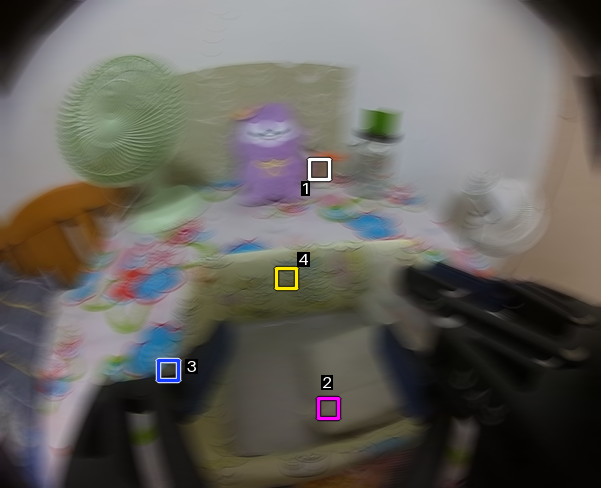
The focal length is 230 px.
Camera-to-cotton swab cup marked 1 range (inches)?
approx. 18.3 inches
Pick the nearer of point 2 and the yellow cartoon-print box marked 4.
point 2
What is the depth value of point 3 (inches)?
approx. 2.8 inches
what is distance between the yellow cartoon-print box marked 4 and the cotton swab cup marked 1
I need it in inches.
approx. 13.7 inches
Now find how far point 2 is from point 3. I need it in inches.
approx. 5.0 inches
